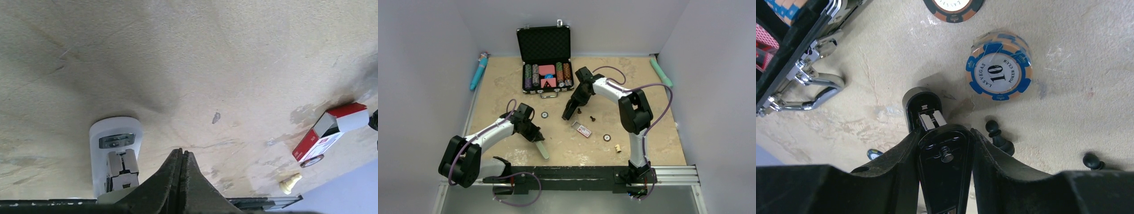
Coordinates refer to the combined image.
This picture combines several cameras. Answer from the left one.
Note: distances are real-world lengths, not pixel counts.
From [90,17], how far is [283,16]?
86 mm

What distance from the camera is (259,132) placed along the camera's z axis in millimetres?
230

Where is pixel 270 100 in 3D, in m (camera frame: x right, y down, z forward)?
(0.061, -0.004, 0.187)

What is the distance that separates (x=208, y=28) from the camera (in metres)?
0.112

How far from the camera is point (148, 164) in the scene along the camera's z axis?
20.6cm

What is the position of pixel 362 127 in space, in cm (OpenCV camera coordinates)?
(23.8, 2.8, 33.7)

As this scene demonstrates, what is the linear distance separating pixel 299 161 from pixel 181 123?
206 mm

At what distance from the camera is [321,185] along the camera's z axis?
2.402ft

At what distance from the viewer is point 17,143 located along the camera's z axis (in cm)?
13.4

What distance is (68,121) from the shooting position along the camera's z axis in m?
0.132

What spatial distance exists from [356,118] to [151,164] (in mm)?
192

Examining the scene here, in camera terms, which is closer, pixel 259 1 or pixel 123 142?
pixel 259 1

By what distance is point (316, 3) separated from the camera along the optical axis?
120 mm

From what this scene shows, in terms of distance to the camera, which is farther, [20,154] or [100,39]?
[20,154]

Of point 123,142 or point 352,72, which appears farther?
point 352,72

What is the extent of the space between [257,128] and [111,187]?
13.4 centimetres

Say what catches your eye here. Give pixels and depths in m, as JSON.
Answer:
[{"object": "white gadget", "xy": [115, 146], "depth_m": 0.145}]

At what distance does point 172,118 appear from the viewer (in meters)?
0.162
